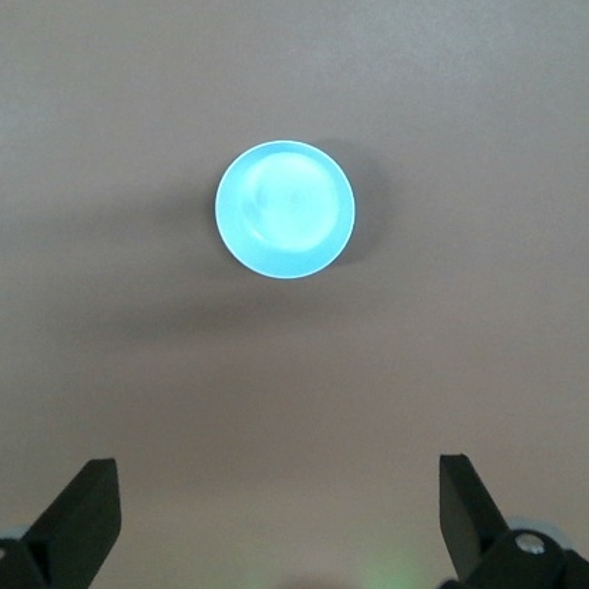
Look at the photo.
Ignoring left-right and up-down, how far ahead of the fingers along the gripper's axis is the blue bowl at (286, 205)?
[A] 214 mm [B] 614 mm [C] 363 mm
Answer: [C] 363 mm
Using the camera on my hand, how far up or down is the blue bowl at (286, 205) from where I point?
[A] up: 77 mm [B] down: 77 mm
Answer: [A] up: 77 mm
